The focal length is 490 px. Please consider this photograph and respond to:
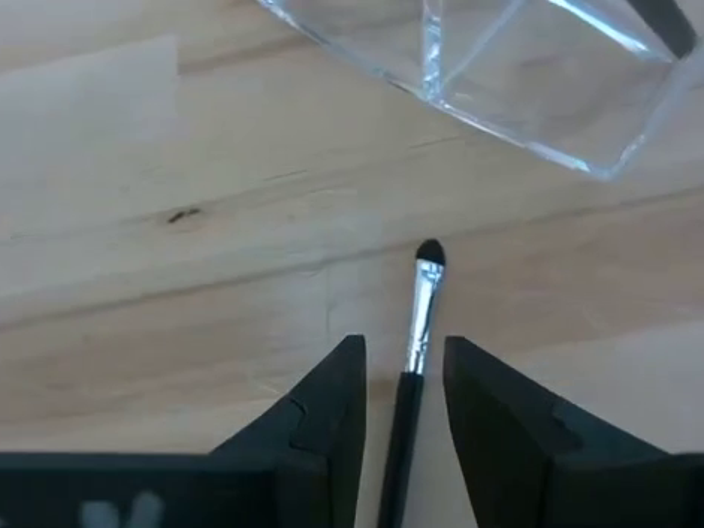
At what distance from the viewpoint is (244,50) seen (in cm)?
16.4

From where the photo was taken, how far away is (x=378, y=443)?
0.390 feet

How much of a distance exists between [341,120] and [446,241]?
0.051 m

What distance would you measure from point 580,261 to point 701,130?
51 mm

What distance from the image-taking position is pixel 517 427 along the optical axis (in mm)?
66

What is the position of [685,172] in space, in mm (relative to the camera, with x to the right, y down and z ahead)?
(89, -24, 127)

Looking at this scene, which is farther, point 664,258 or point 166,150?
point 166,150

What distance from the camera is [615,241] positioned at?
125 millimetres

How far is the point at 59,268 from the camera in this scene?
14.8cm

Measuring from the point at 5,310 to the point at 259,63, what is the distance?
11.0 cm

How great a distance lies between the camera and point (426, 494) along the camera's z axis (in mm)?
114

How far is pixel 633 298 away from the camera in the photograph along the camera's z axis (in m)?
0.120

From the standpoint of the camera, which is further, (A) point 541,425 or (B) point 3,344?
(B) point 3,344

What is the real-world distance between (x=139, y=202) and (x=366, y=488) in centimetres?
10.7

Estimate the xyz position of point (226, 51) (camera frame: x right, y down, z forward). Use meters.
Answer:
(-0.043, -0.072, 0.165)

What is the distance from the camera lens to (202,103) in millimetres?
159

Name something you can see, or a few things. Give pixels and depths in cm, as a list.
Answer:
- thin brush (419, 320): 12.6 cm
- container (535, 72): 14.3 cm
